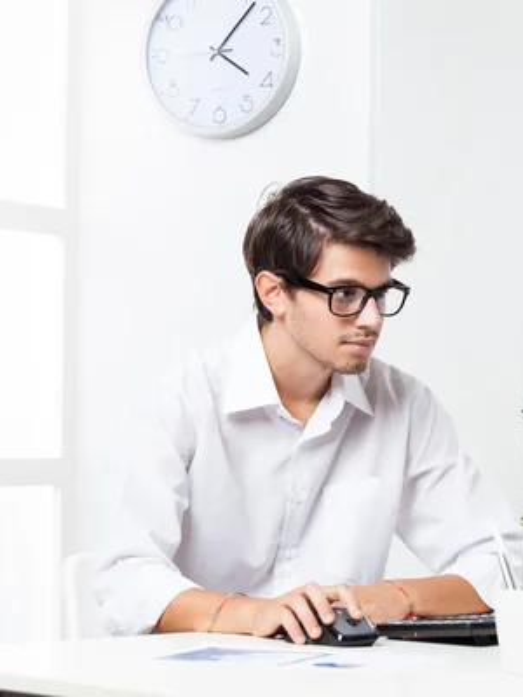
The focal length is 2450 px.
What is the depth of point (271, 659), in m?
2.623
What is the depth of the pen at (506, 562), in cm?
256.0
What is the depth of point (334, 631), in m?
2.737
